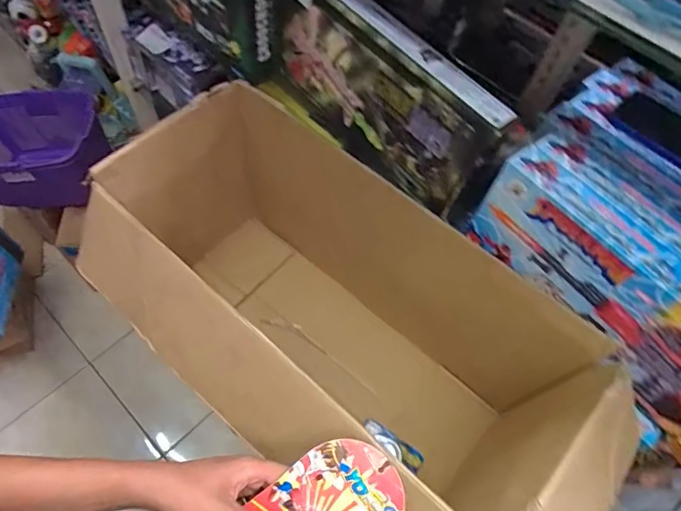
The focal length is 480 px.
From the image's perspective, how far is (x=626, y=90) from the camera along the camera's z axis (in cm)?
71.0

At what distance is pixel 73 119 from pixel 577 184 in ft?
4.276

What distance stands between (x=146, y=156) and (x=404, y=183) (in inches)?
16.01

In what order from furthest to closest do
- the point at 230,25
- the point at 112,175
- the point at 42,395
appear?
the point at 42,395
the point at 230,25
the point at 112,175

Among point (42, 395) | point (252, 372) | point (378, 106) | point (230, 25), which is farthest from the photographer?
point (42, 395)

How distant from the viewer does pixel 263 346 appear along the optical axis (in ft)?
1.840

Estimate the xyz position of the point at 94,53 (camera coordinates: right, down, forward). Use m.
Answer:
(-0.746, -0.604, 1.442)

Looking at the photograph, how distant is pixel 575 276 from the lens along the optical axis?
654mm

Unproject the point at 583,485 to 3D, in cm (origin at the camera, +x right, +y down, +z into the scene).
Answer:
(26.8, 25.6, 53.3)

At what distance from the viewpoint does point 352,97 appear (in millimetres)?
795

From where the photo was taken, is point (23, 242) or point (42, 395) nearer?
point (42, 395)

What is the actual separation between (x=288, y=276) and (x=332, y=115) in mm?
308

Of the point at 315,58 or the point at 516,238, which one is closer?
the point at 516,238

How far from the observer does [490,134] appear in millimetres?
639

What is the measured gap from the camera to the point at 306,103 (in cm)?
95.8

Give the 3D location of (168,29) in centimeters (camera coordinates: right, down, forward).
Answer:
(-39.7, -51.3, 110.9)

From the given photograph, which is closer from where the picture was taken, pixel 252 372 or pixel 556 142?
pixel 252 372

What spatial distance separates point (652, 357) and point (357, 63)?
22.87 inches

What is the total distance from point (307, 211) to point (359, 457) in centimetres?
50.4

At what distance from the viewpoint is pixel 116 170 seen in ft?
2.117

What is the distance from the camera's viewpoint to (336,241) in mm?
905

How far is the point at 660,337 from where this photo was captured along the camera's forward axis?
0.603 meters
